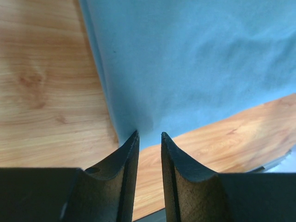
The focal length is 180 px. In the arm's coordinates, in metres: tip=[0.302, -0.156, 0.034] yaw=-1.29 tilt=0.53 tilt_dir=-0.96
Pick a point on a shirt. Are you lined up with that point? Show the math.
Shirt: pixel (194, 64)
Spot straight below the gripper: (142, 127)
Gap right in the picture ≈ 0.050 m
Gap up in the picture ≈ 0.047 m
Picture right, in the arm's axes = (cos(yaw), sin(yaw)) = (cos(-1.29), sin(-1.29)) = (0.277, -0.961)
Picture up, in the arm's axes = (-sin(yaw), cos(yaw)) = (0.961, 0.277)
Move = gap right × picture right + gap up × picture up = 0.050 × (0.277, -0.961) + 0.047 × (0.961, 0.277) = (0.059, -0.035) m
Target = tip + move = (0.302, -0.156) + (0.059, -0.035) = (0.361, -0.191) m
Distance to move = √(0.059² + (-0.035)²) = 0.069 m
Lined up (within 0.02 m)? 0.069 ≥ 0.02, so no
